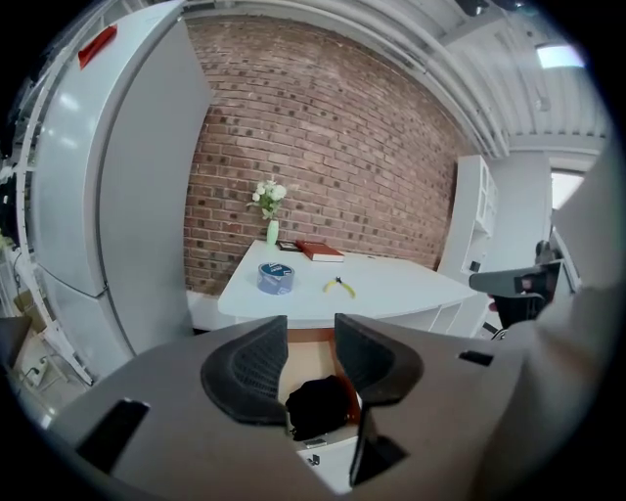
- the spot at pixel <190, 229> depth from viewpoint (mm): 653
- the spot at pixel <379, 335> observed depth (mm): 61
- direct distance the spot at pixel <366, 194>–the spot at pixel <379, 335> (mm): 967
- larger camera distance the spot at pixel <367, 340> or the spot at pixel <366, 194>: spot at pixel <366, 194>
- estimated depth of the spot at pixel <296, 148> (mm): 704
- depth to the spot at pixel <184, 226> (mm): 640
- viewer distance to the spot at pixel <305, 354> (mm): 406
